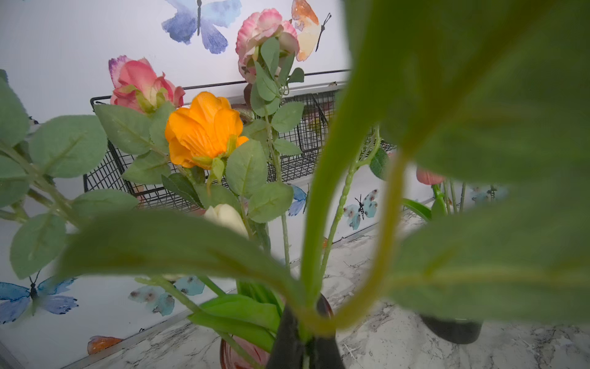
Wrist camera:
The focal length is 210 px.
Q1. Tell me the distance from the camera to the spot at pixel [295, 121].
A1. 9.0 inches

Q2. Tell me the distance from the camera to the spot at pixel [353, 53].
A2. 3.2 inches

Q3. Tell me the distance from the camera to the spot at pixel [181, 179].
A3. 8.0 inches

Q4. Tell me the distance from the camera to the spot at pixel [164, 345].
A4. 15.7 inches

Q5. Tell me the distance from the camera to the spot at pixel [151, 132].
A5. 8.1 inches

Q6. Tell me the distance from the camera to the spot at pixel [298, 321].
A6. 3.0 inches

